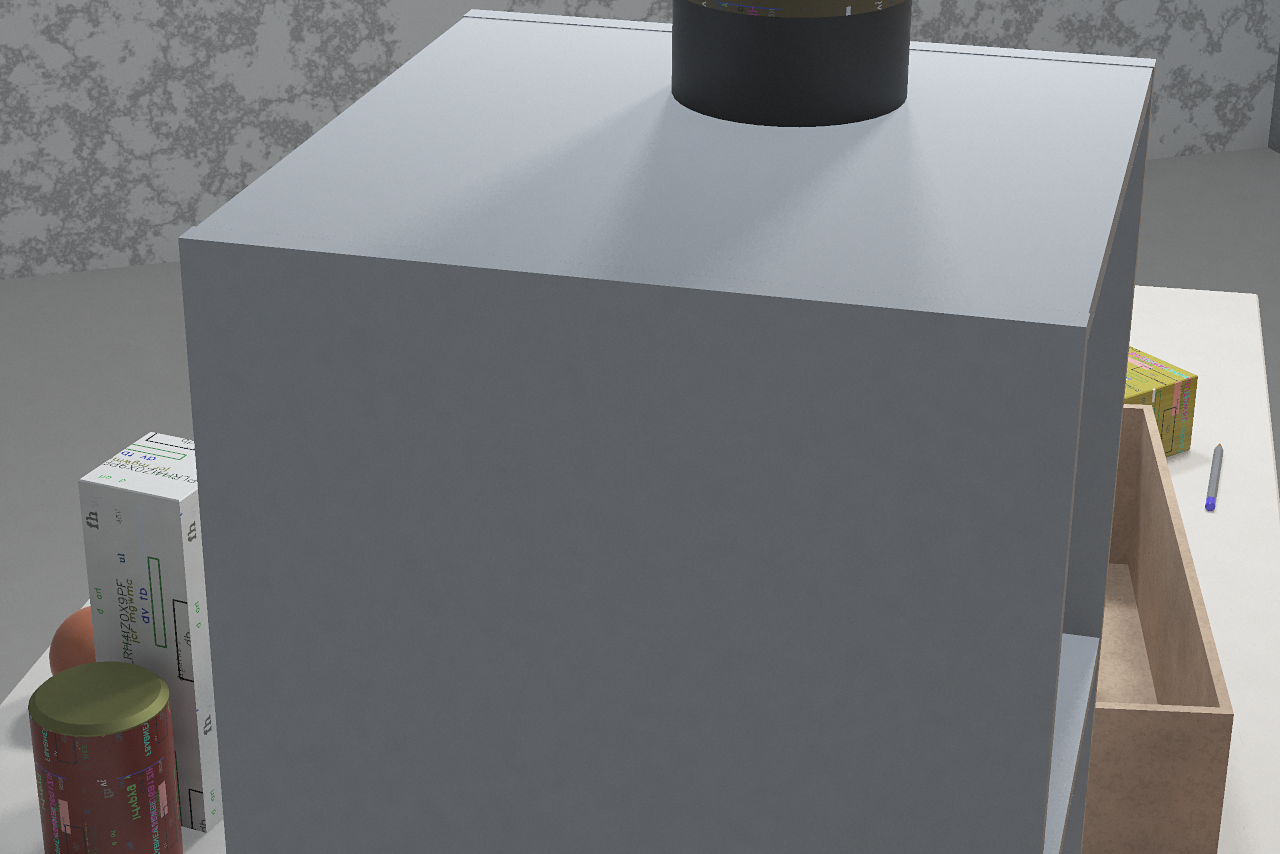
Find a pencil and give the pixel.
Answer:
(1214, 478)

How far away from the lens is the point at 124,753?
1281 mm

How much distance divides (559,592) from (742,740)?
7.6cm

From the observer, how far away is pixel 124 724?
1277mm

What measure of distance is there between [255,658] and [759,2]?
0.940 feet

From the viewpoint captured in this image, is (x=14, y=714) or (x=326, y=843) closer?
(x=326, y=843)

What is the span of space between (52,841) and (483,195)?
0.65m

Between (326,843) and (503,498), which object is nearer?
(503,498)

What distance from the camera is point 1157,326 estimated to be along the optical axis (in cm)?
208.1

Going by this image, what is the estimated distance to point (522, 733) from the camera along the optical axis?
805 mm

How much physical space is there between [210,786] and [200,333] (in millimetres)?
648

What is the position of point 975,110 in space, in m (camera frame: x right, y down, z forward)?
(0.123, -0.116, 0.892)

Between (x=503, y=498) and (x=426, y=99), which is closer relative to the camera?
(x=503, y=498)

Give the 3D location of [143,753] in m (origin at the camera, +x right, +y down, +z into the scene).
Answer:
(-0.262, 0.173, 1.289)

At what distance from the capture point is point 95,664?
1330 millimetres

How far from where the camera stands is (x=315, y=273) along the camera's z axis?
0.76 m

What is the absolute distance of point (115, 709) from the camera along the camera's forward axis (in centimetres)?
128.7

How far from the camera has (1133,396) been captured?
1.79m
